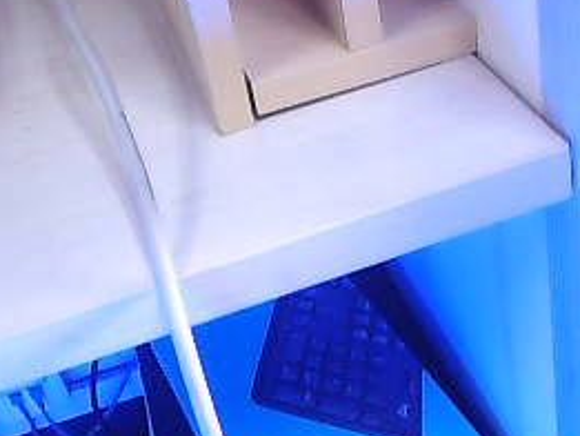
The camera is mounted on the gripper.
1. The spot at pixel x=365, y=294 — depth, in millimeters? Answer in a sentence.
The estimated depth of the spot at pixel x=365, y=294 from the camera is 756 mm.
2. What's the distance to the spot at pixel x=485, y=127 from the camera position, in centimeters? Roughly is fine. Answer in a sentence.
The distance between the lens and the spot at pixel x=485, y=127 is 41 cm.
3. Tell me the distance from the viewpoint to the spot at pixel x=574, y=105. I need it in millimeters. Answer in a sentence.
Measured from the camera, the spot at pixel x=574, y=105 is 390 mm away.
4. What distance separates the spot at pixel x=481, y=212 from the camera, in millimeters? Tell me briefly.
The spot at pixel x=481, y=212 sits 398 mm from the camera.
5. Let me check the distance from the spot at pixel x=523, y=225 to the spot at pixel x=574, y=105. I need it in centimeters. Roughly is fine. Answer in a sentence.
The 3D distance between the spot at pixel x=523, y=225 and the spot at pixel x=574, y=105 comes to 10 cm.
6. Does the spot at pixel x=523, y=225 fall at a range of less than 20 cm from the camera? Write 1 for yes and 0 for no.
0
